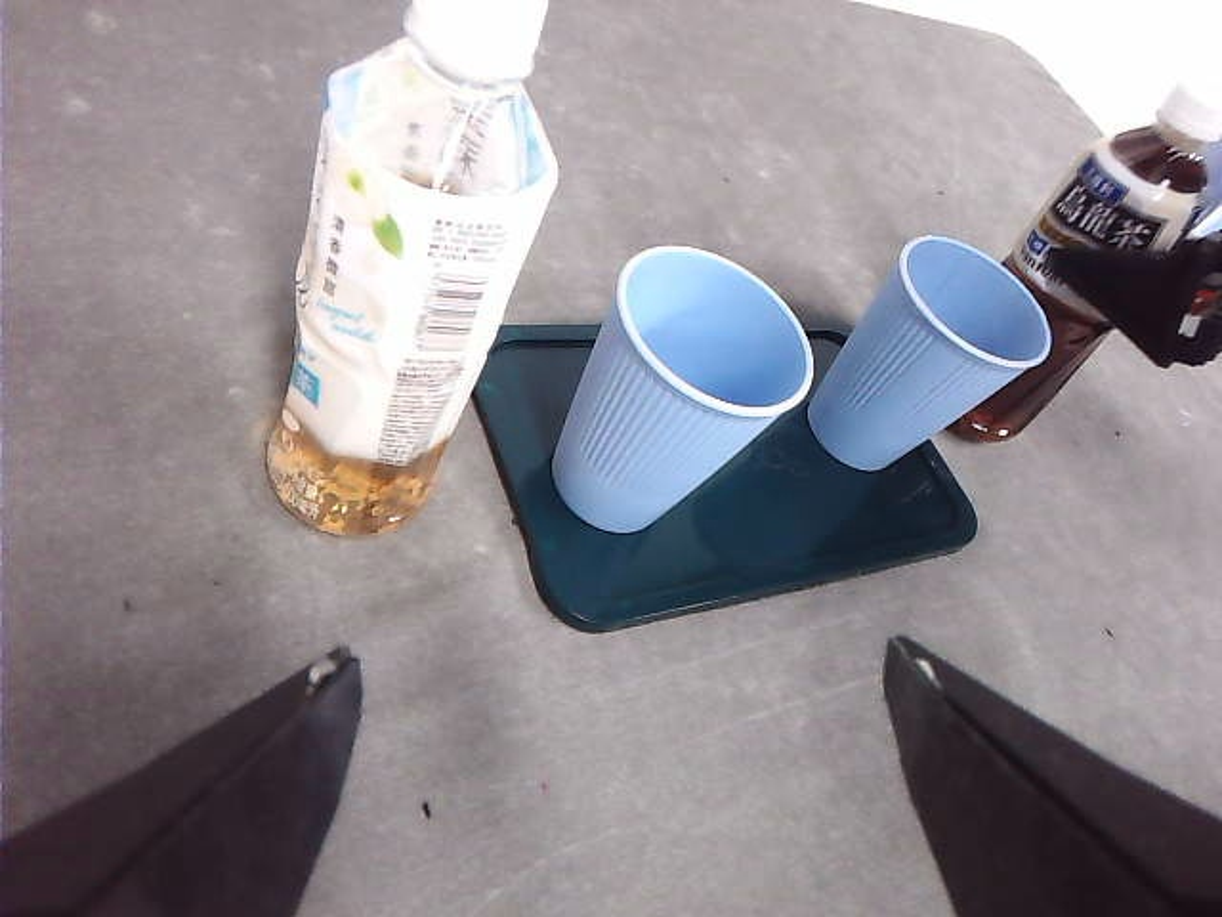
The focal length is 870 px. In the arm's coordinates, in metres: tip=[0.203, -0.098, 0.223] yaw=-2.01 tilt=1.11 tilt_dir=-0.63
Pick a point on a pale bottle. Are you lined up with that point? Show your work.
Pale bottle: pixel (413, 287)
Where the gripper would land if it went straight down: below the image
Offset right in the image ≈ -0.042 m
Offset up in the image ≈ 0.139 m
Image right, in the arm's axes = (cos(yaw), sin(yaw)) = (cos(-2.01), sin(-2.01)) = (-0.425, -0.905)
Image up, in the arm's axes = (-sin(yaw), cos(yaw)) = (0.905, -0.425)
Move = offset right × image right + offset up × image up = -0.042 × (-0.425, -0.905) + 0.139 × (0.905, -0.425) = (0.144, -0.021) m
Goal = tip + move = (0.203, -0.098) + (0.144, -0.021) = (0.347, -0.119) m
Length of the move = √(0.144² + (-0.021)²) = 0.146 m
Lined up (within 0.02 m)? 0.146 ≥ 0.02, so no
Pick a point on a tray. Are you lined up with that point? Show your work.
Tray: pixel (764, 543)
Where the gripper would land if it went straight down: below the image
Offset right in the image ≈ 0.151 m
Offset up in the image ≈ 0.197 m
Image right, in the arm's axes = (cos(yaw), sin(yaw)) = (cos(-2.01), sin(-2.01)) = (-0.425, -0.905)
Image up, in the arm's axes = (-sin(yaw), cos(yaw)) = (0.905, -0.425)
Move = offset right × image right + offset up × image up = 0.151 × (-0.425, -0.905) + 0.197 × (0.905, -0.425) = (0.114, -0.220) m
Goal = tip + move = (0.203, -0.098) + (0.114, -0.220) = (0.317, -0.318) m
Length of the move = √(0.114² + (-0.220)²) = 0.248 m
Lined up (within 0.02 m)? 0.248 ≥ 0.02, so no
